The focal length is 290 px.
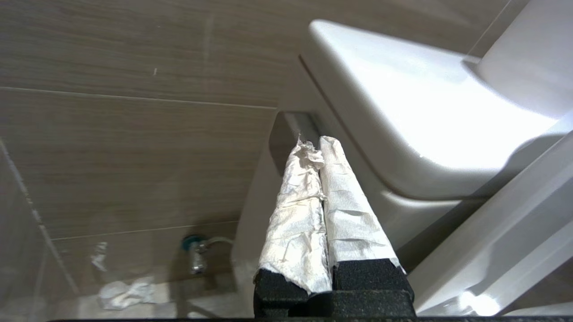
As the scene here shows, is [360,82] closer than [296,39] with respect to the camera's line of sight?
Yes

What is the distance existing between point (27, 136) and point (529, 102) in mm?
534

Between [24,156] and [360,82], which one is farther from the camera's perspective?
[24,156]

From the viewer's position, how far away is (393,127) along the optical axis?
16.8 cm

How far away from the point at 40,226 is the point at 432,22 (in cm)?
68.9

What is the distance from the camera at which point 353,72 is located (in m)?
0.198

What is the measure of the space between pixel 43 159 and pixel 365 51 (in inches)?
15.95

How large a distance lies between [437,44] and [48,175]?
24.12 inches

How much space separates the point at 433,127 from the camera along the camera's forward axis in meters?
0.178

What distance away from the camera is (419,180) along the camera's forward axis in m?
0.162

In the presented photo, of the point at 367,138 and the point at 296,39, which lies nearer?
the point at 367,138

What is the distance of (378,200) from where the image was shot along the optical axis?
0.179 metres

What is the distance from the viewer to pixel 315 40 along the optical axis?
0.232 meters

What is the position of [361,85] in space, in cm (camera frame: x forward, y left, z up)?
(18.9, -4.8, 5.3)

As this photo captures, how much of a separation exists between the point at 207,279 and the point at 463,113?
2.546 feet

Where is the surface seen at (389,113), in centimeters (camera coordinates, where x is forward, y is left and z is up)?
(17.3, -6.0, 3.2)

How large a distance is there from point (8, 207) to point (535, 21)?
62.8cm

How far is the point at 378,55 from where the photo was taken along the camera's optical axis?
0.237m

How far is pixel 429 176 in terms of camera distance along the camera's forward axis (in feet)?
0.524

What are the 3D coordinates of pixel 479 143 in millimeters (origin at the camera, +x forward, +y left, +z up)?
(182, -121, 15)

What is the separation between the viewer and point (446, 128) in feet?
0.597

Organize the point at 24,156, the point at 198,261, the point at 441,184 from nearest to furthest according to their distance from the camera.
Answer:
the point at 441,184 → the point at 24,156 → the point at 198,261

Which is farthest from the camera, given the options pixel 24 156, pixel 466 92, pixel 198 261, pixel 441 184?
pixel 198 261
